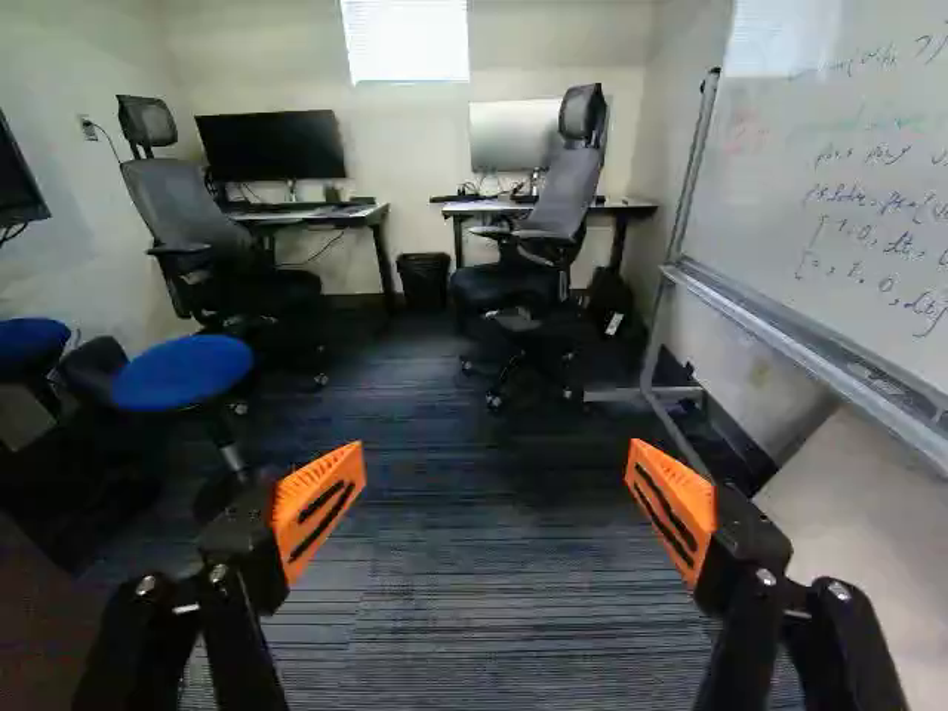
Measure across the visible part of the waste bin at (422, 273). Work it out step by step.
Physical span ≈ 40.3 cm
Endpoints: (422, 254), (422, 310)
Apparent span = 310 − 254 = 56 px
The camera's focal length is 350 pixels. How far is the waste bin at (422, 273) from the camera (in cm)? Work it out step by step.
Depth = focal length × physical span ÷ apparent span = 350 × 40.3 ÷ 56 = 251.9 cm
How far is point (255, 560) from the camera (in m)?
0.110
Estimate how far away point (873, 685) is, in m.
0.074
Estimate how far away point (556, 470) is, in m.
1.331
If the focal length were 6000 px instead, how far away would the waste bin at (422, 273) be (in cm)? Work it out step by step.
Depth = focal length × physical span ÷ apparent span = 6000 × 40.3 ÷ 56 = 4317.9 cm
